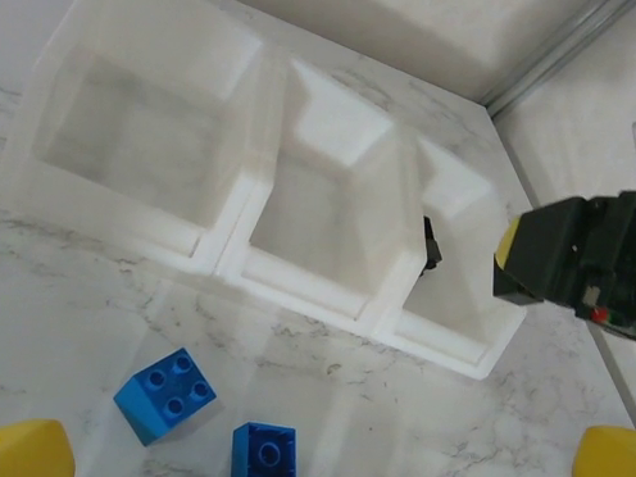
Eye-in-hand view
Question: If you stood in front of the camera facing into its lens, which hand would be on the side of the studded blue brick at (166, 394): left or right?
(A) right
(B) left
Answer: A

Question: Is the studded blue brick at (166, 394) less or more of a hazard to an arm working on the left side of the view than to one on the right?
(A) more
(B) less
Answer: A

